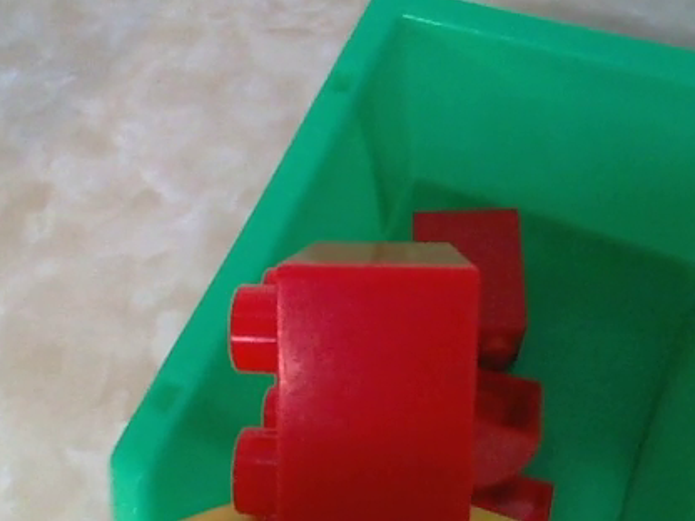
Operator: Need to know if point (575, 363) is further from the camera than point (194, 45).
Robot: No
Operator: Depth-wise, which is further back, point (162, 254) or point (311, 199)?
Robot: Point (162, 254)
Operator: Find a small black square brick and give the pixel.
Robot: I can't answer that: there isn't a small black square brick in the photo.
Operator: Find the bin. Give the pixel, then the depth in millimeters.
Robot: (605, 314), 211 millimetres
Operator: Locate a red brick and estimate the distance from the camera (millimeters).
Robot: (371, 431), 61 millimetres
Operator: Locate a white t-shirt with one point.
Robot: I don't see any white t-shirt in this image.
